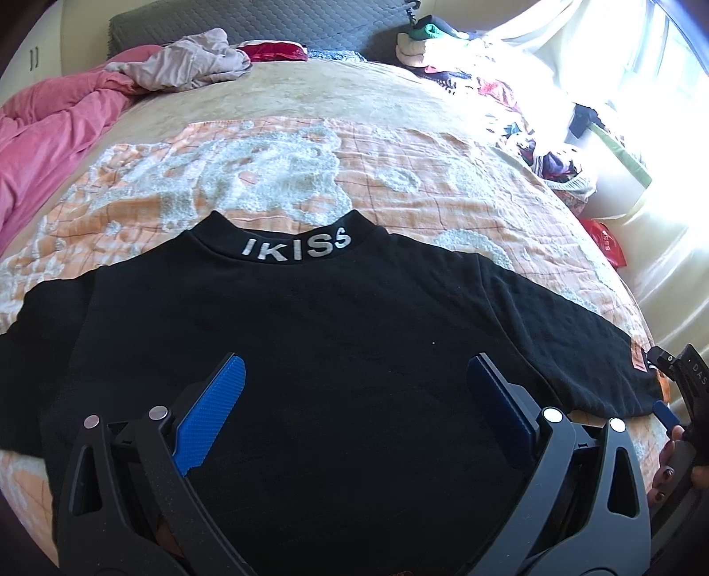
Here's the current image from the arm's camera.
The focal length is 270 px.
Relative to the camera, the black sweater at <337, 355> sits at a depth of 177 mm.
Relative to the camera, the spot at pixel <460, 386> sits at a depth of 176 mm.
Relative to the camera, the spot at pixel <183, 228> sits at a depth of 235 mm.
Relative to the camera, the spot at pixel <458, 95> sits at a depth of 1137 mm.
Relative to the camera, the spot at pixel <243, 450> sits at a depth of 128 mm.
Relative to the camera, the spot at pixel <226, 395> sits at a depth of 92 mm.
